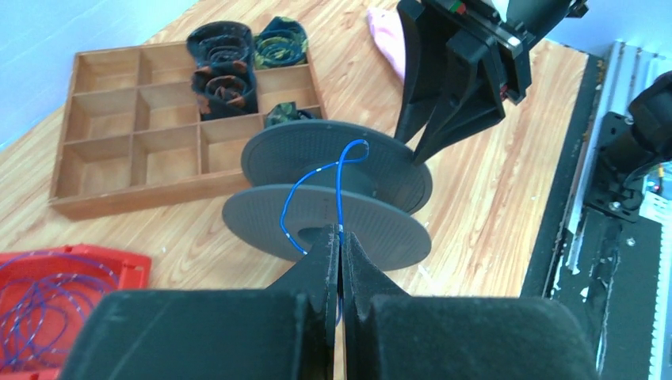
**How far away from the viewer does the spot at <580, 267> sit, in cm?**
43.9

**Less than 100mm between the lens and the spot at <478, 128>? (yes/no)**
no

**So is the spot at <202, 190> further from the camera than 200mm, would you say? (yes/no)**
yes

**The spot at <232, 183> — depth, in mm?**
440

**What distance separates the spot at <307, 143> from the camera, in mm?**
292

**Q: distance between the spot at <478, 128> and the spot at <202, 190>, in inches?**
13.3

